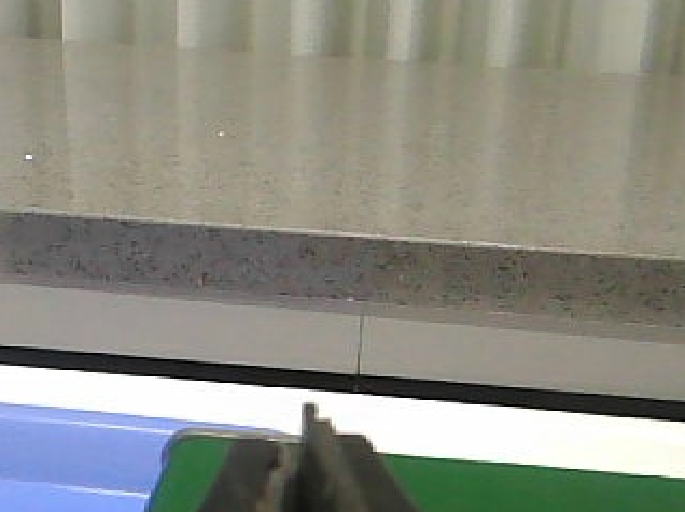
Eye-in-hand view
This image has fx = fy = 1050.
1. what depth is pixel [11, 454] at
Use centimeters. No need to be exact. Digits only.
49
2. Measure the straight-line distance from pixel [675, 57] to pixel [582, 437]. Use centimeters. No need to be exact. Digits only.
64
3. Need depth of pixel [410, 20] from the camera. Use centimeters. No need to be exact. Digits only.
107
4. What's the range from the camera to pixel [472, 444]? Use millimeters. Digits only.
557
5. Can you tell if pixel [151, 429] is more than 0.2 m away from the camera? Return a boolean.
true
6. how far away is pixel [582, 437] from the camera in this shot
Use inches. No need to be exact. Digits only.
22
